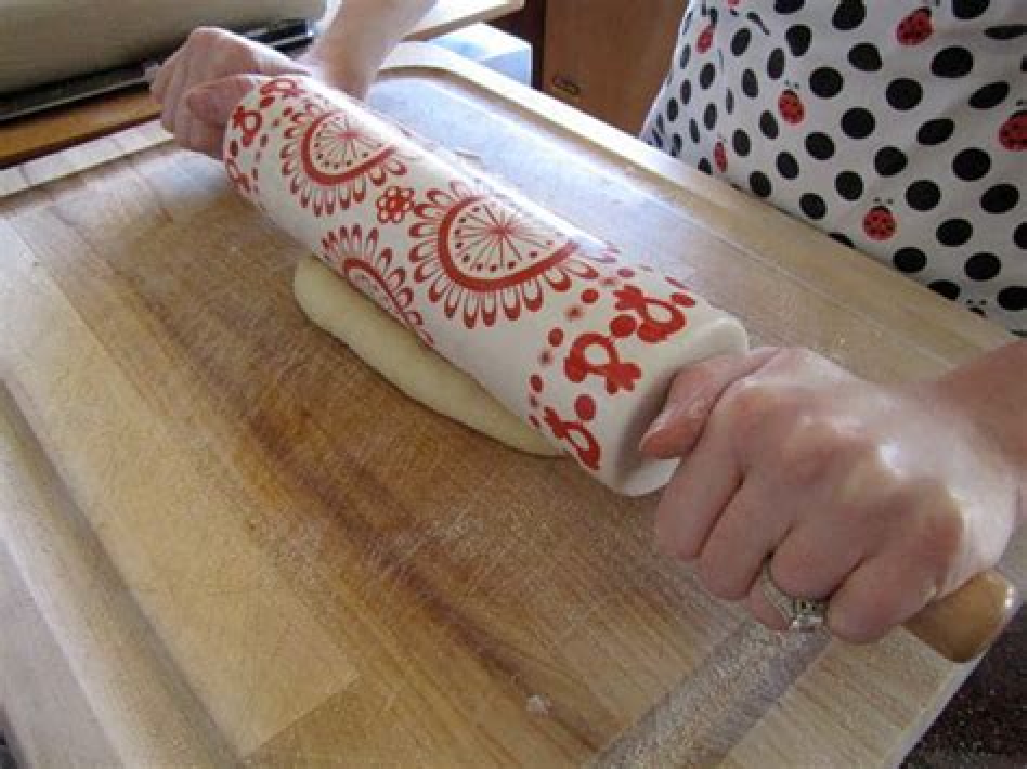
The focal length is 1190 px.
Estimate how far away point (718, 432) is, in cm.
35.8
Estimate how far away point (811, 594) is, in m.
0.353
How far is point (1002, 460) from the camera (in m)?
0.362
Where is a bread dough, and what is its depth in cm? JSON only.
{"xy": [406, 358], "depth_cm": 47.5}
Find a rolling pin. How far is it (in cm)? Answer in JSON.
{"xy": [510, 297], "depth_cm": 42.0}
